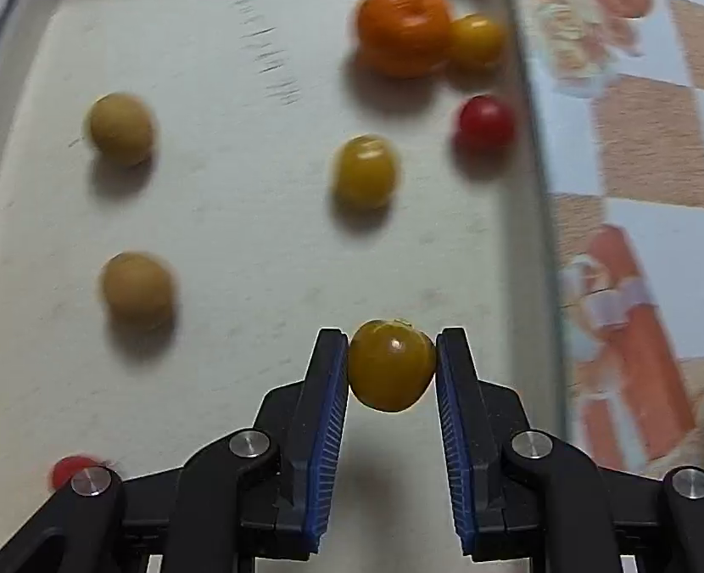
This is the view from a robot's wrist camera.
Q1. Work out how much farther point (443, 319) lies from the camera than the yellow tomato at pixel (390, 364) does.
A1. About 6.0 cm further away.

Q2. Which sits closer to the camera, the tray at pixel (528, 105) or point (577, 58), in this frame?
A2. The tray at pixel (528, 105).

Q3. please estimate depth for the orange at pixel (405, 26)
A3. About 16.7 cm.

Q4. Need the farther of point (438, 364) and point (46, 35) from the camera.
A4. My answer is point (46, 35).

Q5. Depth of point (529, 2) from the viewer?
A5. The camera is 21.4 cm from point (529, 2).

Q6. how far away is point (434, 560) from the camera in this shot
A6. Roughly 16.0 cm from the viewpoint.

Q7. depth from camera for point (648, 267)
A7. That's 18.8 cm.

